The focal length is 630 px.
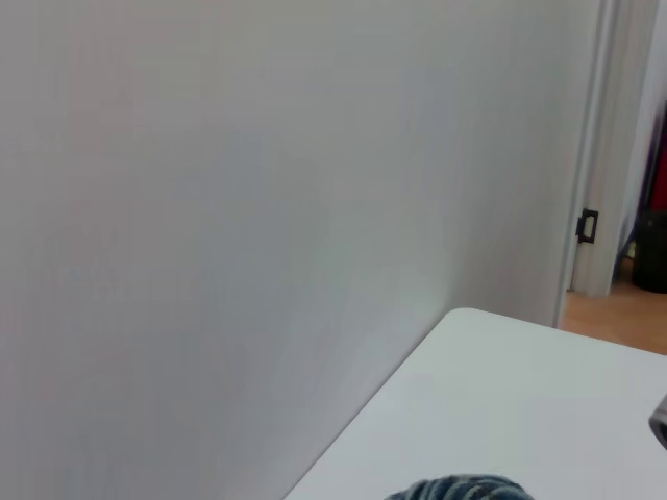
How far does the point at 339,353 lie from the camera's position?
56.5 cm

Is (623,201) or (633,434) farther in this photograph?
(623,201)

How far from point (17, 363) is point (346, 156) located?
288mm

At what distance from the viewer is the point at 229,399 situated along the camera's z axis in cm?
43.8

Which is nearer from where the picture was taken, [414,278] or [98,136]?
[98,136]

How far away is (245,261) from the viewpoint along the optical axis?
0.417 metres

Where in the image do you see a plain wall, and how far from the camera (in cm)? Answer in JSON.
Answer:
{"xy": [207, 208], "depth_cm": 37.4}

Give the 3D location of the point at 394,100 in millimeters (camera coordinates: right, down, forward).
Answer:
(57, -132, 545)

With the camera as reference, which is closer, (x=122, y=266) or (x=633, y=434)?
(x=122, y=266)

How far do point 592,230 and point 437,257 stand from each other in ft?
5.339

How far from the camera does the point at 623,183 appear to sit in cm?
204.0

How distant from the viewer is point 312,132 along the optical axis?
44.8 cm

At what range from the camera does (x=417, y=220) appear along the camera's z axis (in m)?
0.643

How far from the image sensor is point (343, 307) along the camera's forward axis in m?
0.551

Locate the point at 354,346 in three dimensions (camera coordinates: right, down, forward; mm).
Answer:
(25, 86, 589)

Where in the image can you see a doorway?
(625,240)

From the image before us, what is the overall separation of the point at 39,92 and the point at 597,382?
0.600 meters

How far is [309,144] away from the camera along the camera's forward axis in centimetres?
44.9

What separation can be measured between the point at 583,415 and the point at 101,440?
464 millimetres
